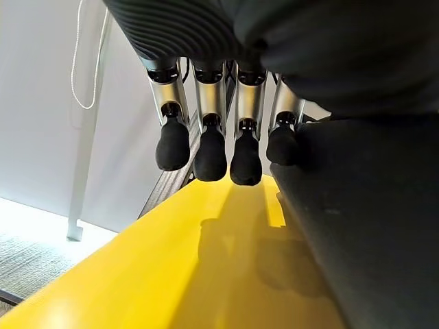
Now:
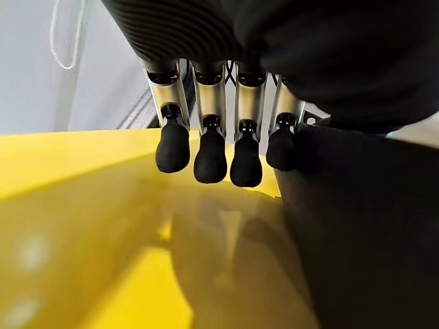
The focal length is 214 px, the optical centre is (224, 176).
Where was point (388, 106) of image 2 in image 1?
on the gripper
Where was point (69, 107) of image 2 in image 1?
[90, 144]
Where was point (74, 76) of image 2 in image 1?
[93, 115]
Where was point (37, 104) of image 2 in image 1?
[60, 144]
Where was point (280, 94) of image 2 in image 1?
on the gripper
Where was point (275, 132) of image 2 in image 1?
on the gripper
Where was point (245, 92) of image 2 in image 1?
on the gripper
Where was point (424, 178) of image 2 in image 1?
on the gripper
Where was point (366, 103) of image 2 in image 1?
on the gripper
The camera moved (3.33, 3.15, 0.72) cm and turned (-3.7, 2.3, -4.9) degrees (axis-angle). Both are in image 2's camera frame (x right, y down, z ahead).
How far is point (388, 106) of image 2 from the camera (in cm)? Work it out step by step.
Same point in image 1: it moves with the camera, so can't triangulate
Depth ≈ 6.5 cm
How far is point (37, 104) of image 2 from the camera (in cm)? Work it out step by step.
Same point in image 1: (60, 144)
Lens distortion: small
With the camera's turn undone = (60, 144) rotated by (3.7, -2.3, 4.9) degrees = (48, 113)
Shift in x = 48 - 37 = 11 px
Pixels from centre = 48 - 224 = -176 px
Depth = (focal length * move right - pixels from centre * move ahead) / shift = (214 * 3.33 - (-176) * 0.72) / 11 = (712.62 - (-126.72)) / 11 = 839.34 / 11 = 76.3 cm
